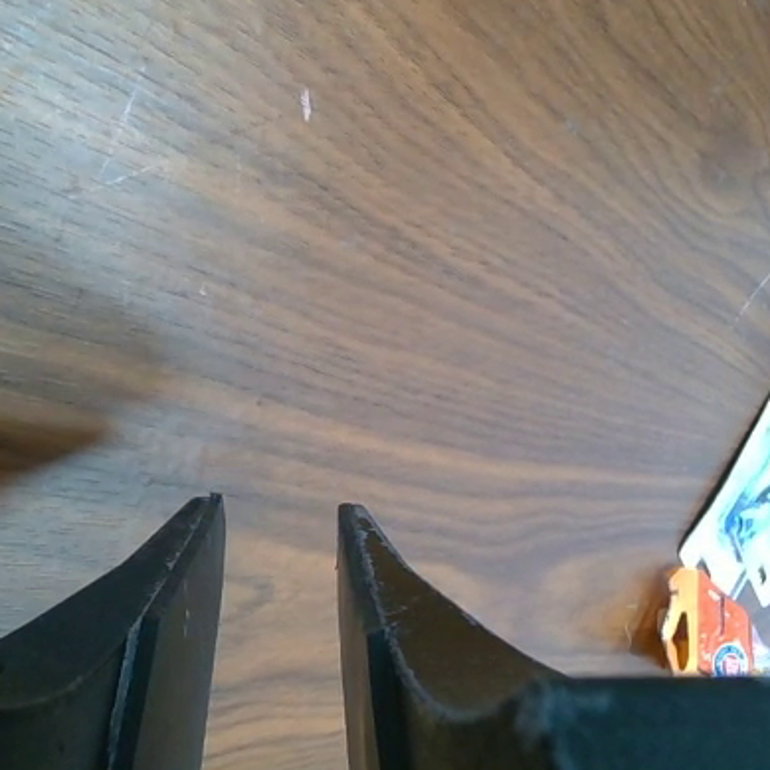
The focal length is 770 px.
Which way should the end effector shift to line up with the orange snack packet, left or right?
right

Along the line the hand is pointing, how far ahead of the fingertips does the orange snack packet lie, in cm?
roughly 8.3 cm

